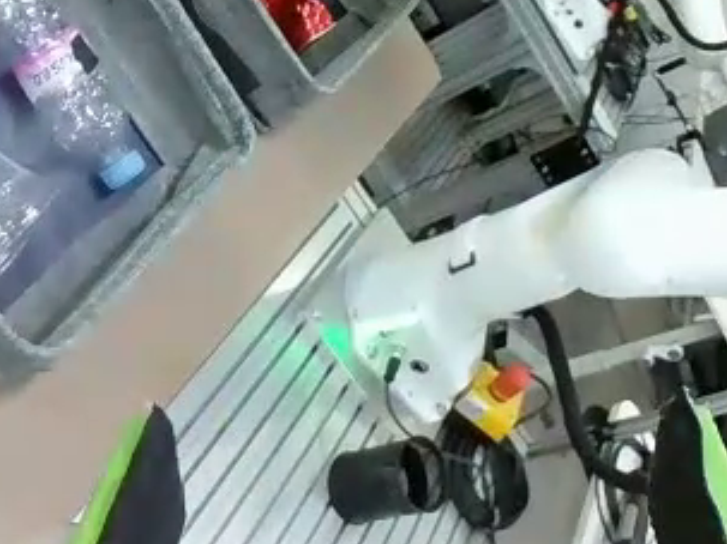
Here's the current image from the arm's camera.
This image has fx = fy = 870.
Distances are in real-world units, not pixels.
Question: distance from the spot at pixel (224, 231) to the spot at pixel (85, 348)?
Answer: 17.4 centimeters.

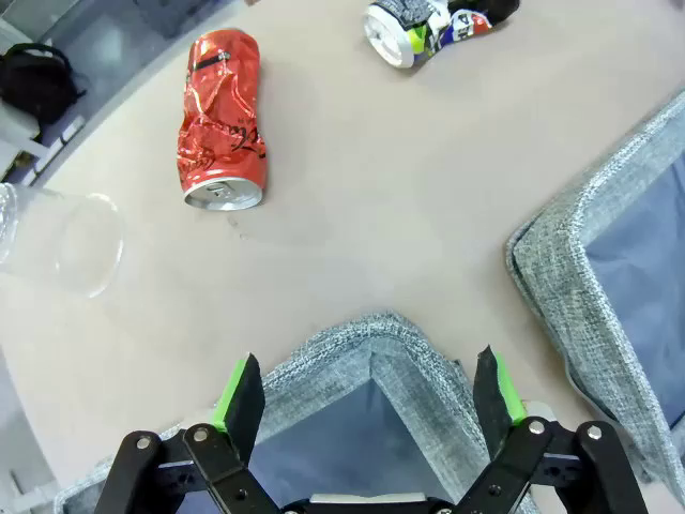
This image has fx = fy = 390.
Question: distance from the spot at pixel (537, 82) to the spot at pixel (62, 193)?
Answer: 41.8 centimeters.

